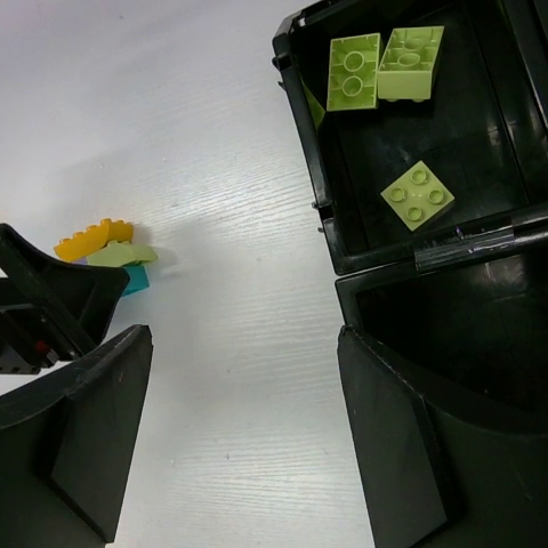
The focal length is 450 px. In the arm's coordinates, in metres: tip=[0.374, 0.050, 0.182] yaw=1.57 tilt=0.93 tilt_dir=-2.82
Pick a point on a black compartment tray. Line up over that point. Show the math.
Black compartment tray: pixel (452, 244)
Where the gripper would land: (348, 302)
Offset right in the image ≈ 0.066 m
Offset up in the image ≈ 0.034 m
Image right, in the arm's axes = (cos(yaw), sin(yaw)) = (cos(1.57), sin(1.57)) = (0.001, 1.000)
Image up, in the arm's axes = (-sin(yaw), cos(yaw)) = (-1.000, 0.001)
Move = offset right × image right + offset up × image up = 0.066 × (0.001, 1.000) + 0.034 × (-1.000, 0.001) = (-0.034, 0.066) m
New position = tip + move = (0.374, 0.050) + (-0.034, 0.066) = (0.340, 0.116) m
Distance to move = √((-0.034)² + 0.066²) = 0.074 m
Lined up already (within 0.02 m)? 0.074 ≥ 0.02, so no
